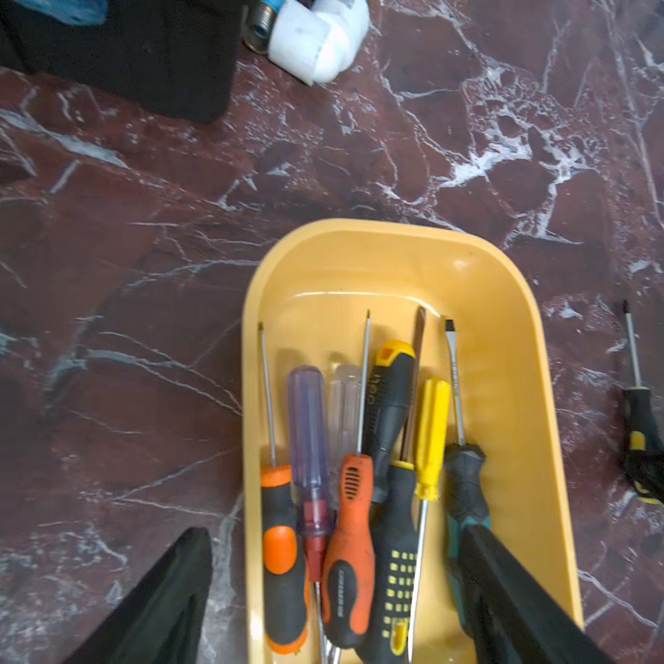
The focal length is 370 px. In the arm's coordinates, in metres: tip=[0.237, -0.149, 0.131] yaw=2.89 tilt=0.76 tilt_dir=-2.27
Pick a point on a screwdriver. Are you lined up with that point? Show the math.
Screwdriver: at (285, 591)
Spot straight below the gripper: (257, 476)
Gap right in the image ≈ 0.013 m
Gap up in the image ≈ -0.048 m
Image right, in the arm's axes = (cos(yaw), sin(yaw)) = (cos(2.89), sin(2.89)) = (-0.969, 0.249)
Image up, in the arm's axes = (-sin(yaw), cos(yaw)) = (-0.249, -0.969)
Move = gap right · image right + gap up · image up = 0.013 · (-0.969, 0.249) + (-0.048) · (-0.249, -0.969) = (-0.001, 0.050) m
New position = tip + move = (0.237, -0.149) + (-0.001, 0.050) = (0.236, -0.099) m
Length of the move = √((-0.001)² + 0.050²) = 0.050 m
Lined up (within 0.02 m)? 0.050 ≥ 0.02, so no
